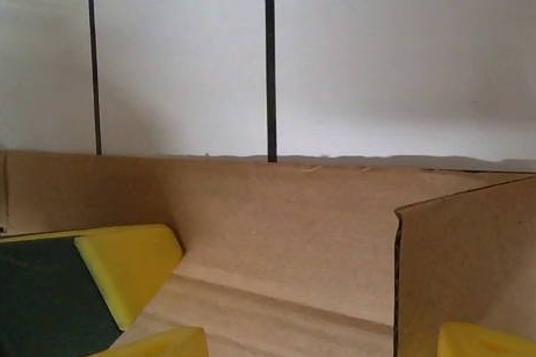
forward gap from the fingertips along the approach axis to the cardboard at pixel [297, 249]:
61 millimeters.
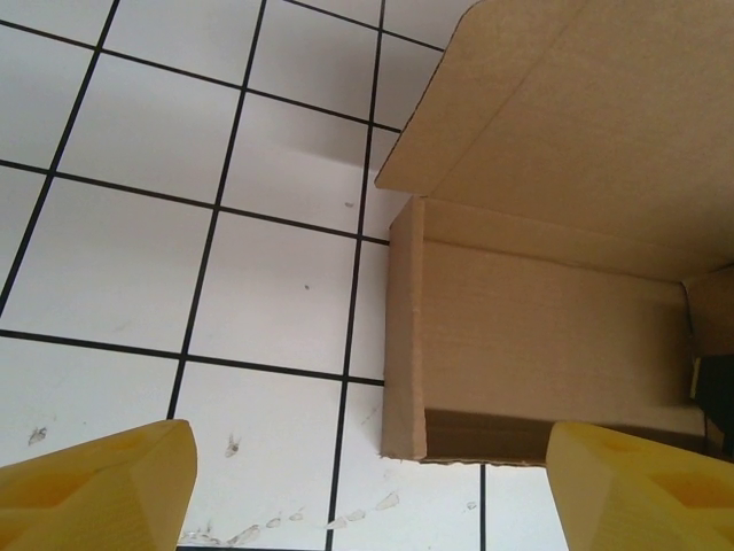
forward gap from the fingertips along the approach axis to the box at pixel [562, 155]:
164 millimeters.
